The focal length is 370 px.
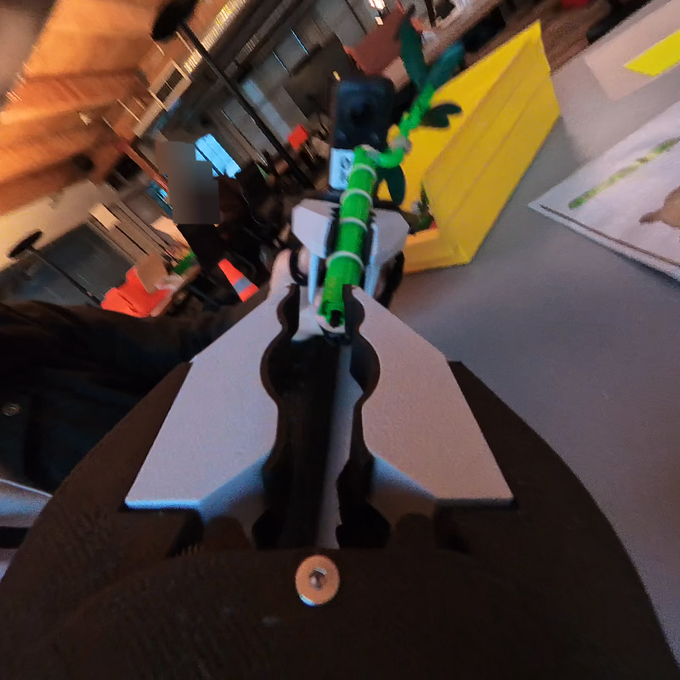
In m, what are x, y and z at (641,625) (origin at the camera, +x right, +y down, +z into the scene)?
(0.039, 0.037, 0.053)

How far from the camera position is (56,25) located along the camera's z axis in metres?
3.42

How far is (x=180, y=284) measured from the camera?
2704 millimetres

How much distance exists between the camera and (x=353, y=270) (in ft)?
0.56

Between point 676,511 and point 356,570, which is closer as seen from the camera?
point 356,570

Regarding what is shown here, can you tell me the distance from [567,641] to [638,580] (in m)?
0.02

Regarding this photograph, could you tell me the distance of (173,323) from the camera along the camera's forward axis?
0.49 m

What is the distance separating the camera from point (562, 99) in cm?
48.4

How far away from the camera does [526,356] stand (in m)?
0.25

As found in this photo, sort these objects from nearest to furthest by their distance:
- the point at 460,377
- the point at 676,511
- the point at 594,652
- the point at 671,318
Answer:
the point at 594,652 → the point at 460,377 → the point at 676,511 → the point at 671,318

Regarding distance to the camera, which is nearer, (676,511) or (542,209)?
(676,511)

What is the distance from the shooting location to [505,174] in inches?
15.24

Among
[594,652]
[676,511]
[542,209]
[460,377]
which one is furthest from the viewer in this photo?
[542,209]

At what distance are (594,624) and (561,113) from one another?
0.57m

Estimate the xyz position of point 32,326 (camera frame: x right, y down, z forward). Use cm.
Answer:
(-33.3, -1.7, 38.6)

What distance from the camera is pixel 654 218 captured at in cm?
25.4

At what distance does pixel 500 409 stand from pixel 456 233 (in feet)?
0.97

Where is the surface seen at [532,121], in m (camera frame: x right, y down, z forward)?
(0.212, -0.245, 0.411)

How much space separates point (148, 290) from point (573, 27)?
3911 millimetres

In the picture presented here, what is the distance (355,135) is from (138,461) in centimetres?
27.6

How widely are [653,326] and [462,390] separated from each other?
185 mm

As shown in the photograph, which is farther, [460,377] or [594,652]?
[460,377]

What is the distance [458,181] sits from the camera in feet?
1.11
